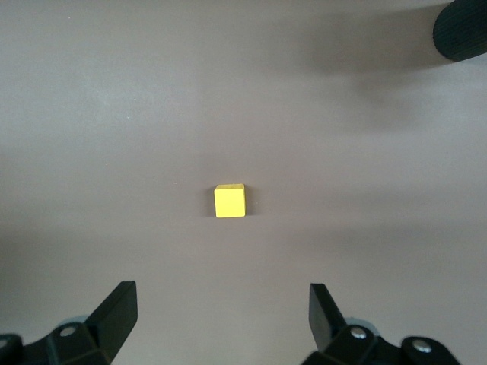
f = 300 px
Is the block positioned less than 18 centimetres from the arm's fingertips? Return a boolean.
false
